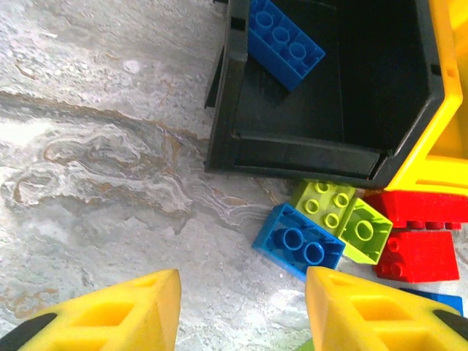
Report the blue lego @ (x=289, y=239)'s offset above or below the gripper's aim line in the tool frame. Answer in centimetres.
down by 4.1 centimetres
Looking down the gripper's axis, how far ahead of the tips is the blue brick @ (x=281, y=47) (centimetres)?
15.4 centimetres
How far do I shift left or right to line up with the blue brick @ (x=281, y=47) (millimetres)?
right by 28 millimetres
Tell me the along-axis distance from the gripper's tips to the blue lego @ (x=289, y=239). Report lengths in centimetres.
7.6 centimetres
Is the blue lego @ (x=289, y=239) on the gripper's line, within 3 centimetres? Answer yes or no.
no
